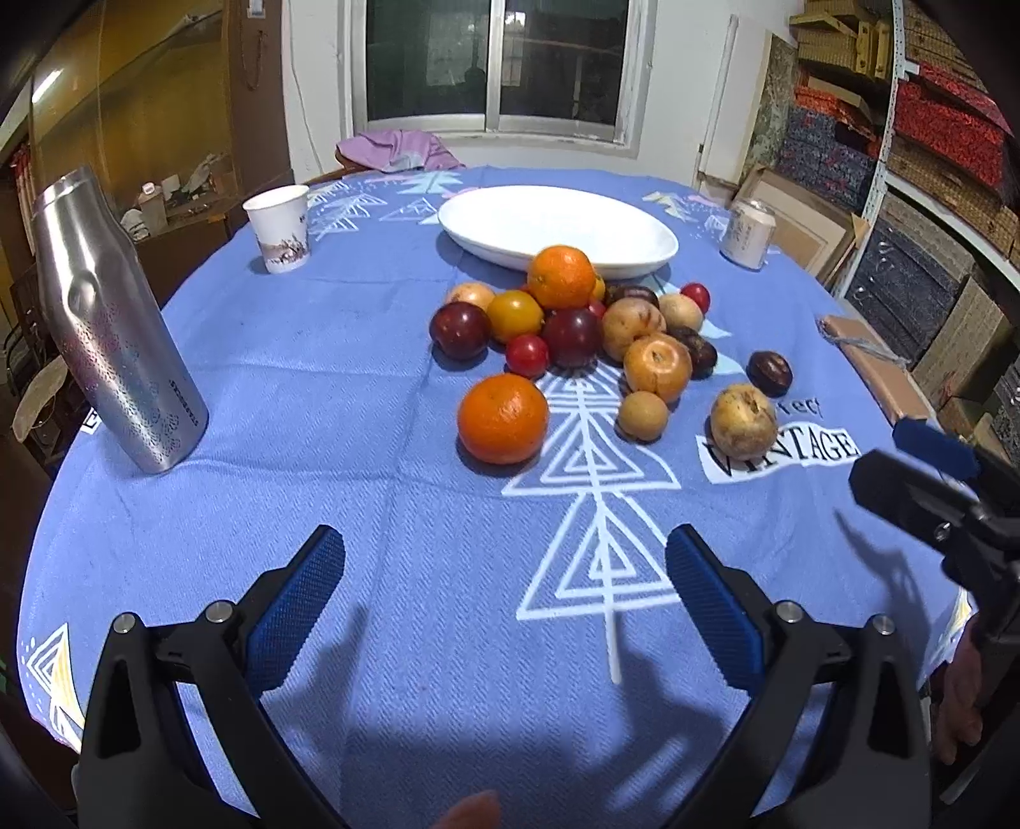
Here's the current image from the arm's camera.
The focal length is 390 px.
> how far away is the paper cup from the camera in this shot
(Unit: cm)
30.1 cm.
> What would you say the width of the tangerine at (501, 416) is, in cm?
4.4 cm.
